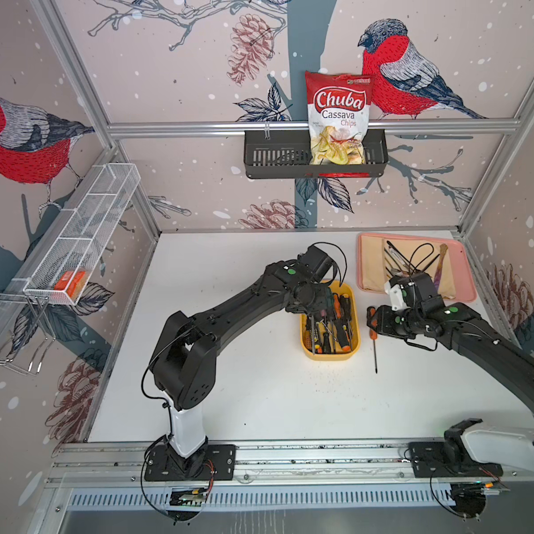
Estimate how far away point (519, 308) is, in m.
0.98
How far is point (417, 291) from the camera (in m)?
0.66
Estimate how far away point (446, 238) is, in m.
1.22
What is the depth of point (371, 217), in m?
1.24
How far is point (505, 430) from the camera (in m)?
0.57
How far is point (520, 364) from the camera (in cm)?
48.5
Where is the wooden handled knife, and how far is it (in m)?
(444, 247), 1.167 m
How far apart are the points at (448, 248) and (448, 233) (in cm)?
9.5
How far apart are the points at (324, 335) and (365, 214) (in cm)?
52.4
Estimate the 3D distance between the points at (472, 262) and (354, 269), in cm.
44.9
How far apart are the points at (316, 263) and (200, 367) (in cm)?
30.4
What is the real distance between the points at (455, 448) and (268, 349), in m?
0.50
